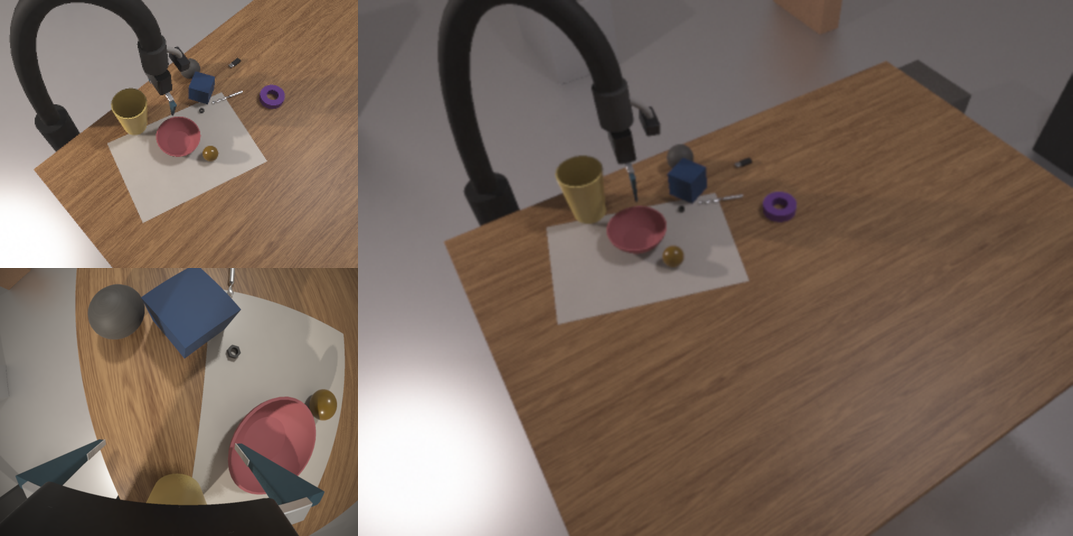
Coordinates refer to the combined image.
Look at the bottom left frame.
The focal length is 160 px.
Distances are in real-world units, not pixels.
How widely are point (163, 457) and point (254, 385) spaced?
133 mm

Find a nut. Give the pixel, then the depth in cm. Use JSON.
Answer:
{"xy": [236, 349], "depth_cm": 16.0}

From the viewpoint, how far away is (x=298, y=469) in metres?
0.15

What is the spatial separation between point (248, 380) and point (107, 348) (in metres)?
0.16

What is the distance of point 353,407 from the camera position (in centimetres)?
16.8

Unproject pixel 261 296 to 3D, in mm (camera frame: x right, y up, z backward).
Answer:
(101, 129, -155)

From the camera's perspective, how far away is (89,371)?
171mm

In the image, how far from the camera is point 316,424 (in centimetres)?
17.3

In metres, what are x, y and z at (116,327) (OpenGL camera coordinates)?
(-0.054, 0.064, -0.123)

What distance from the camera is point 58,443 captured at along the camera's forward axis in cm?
96.6

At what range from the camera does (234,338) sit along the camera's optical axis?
0.535 ft

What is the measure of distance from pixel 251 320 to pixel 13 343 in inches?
70.71

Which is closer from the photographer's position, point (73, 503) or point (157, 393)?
point (73, 503)

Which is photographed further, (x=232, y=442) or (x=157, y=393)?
(x=157, y=393)

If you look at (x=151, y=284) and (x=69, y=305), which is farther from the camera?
(x=69, y=305)

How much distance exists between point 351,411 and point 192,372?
28.7cm

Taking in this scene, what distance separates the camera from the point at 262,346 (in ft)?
0.54

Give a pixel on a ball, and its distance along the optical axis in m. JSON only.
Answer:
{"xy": [116, 311], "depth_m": 0.113}

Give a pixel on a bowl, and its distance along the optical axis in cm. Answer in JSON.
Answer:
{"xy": [273, 439], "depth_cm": 17.3}

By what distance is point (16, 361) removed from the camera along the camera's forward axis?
0.89 meters

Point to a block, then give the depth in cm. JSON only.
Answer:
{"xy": [190, 309], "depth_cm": 10.8}
